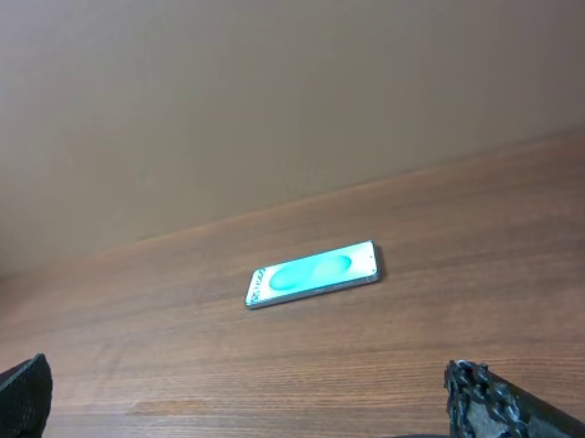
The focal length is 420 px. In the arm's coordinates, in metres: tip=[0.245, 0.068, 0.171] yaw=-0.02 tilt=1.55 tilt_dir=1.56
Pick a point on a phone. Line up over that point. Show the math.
Phone: pixel (339, 268)
Where the gripper would land: below the image
Error right in the image ≈ 0.025 m
Error up in the image ≈ 0.304 m
Image right, in the arm's axes = (cos(yaw), sin(yaw)) = (cos(-0.02), sin(-0.02)) = (1.000, -0.020)
Image up, in the arm's axes = (-sin(yaw), cos(yaw)) = (0.020, 1.000)
Move = error right × image right + error up × image up = 0.025 × (1.000, -0.020) + 0.304 × (0.020, 1.000) = (0.031, 0.303) m
New position = tip + move = (0.245, 0.068) + (0.031, 0.303) = (0.276, 0.371) m
Distance to move = √(0.031² + 0.303²) = 0.305 m
Already lined up (within 0.02 m)? 0.305 ≥ 0.02, so no
